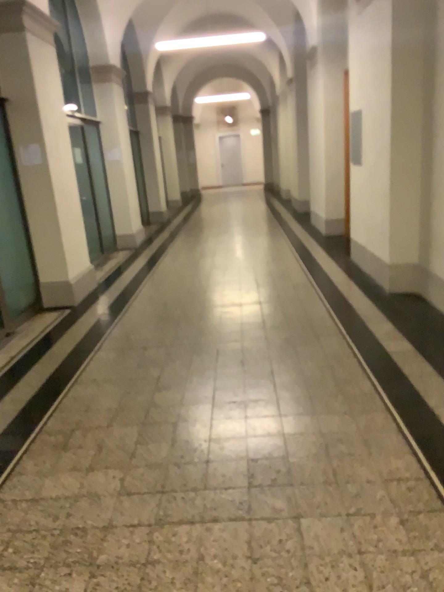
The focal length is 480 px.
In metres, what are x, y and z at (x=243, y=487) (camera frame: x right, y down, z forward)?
(0.10, 0.90, 2.20)

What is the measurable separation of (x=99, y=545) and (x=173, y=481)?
455mm

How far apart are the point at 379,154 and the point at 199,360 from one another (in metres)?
2.89

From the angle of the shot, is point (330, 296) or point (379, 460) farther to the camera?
point (330, 296)

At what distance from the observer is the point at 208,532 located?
1964mm

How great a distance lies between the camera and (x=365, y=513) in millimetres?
1981

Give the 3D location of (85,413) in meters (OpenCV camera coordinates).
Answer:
(-0.84, 0.77, 2.98)

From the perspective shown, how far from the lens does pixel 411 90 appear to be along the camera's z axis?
14.2 feet

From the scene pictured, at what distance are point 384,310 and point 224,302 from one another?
153 centimetres

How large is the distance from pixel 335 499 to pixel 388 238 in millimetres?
3238

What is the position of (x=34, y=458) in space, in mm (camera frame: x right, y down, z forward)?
(-987, 892, 2559)

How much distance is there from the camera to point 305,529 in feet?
6.32

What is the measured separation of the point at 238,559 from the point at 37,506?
97cm

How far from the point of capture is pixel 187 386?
3.24m

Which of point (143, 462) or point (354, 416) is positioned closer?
point (143, 462)

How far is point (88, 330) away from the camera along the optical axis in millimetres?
4461

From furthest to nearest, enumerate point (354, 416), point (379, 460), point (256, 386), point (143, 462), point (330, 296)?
point (330, 296) → point (256, 386) → point (354, 416) → point (143, 462) → point (379, 460)

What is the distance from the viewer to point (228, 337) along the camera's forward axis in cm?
401

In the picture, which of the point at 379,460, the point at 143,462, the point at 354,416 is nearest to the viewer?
the point at 379,460

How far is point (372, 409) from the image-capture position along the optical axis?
2744 mm

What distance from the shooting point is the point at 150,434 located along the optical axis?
8.85 feet

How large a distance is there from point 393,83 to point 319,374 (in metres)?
2.82
